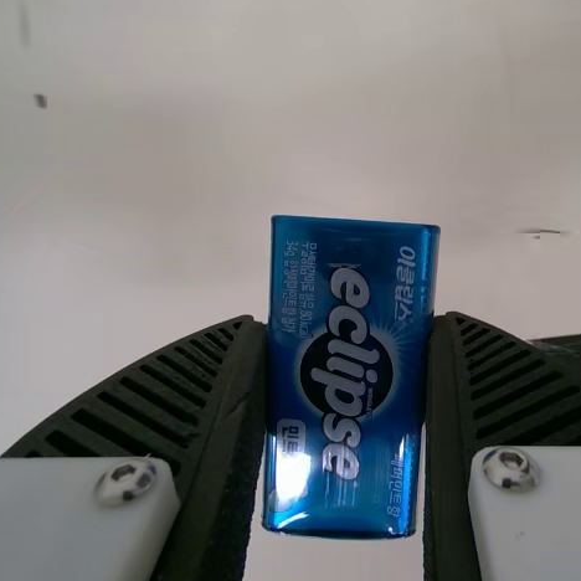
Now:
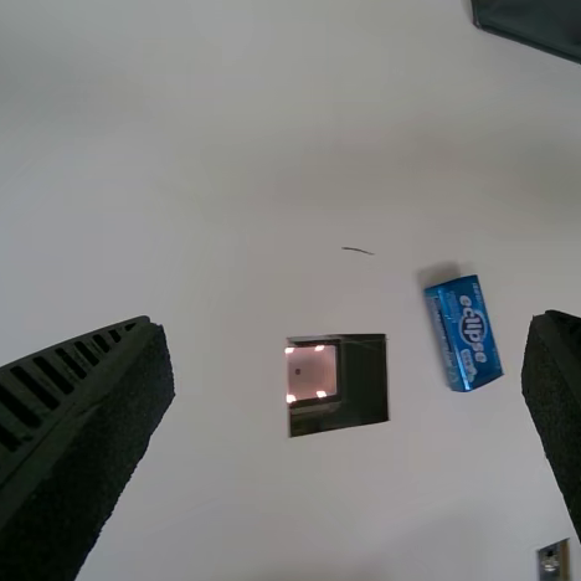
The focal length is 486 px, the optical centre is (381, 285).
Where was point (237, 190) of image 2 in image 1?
[391, 188]
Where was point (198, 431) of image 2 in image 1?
hidden
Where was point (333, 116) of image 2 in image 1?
[499, 65]
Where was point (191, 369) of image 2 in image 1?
hidden
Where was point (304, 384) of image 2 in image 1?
hidden
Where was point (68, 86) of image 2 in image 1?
[201, 110]
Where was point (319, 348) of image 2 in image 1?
hidden
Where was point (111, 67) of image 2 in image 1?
[238, 77]
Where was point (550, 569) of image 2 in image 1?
out of view
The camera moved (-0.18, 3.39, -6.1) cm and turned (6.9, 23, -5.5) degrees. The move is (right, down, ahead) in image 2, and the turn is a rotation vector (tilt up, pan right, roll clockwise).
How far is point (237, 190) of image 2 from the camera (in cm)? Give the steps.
Match in image 1: (391, 188)
Lens distortion: small
Corrected for the turn = (391, 188) rotated by (-6.9, -23, 5.5) degrees = (195, 235)
Shift in y = 235 − 190 = 45 px
Pixels from centre = 235 − 285 = -50 px
Depth = (focal length × move down − pixels from centre × move ahead) / shift = (486 × 3.39 − (-50) × (-6.1)) / 45 = (1647.54 − 305) / 45 = 1342.54 / 45 = 29.8 cm
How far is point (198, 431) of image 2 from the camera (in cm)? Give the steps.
Match in image 1: hidden, so can't triangulate
Estimated depth ≈ 27.2 cm
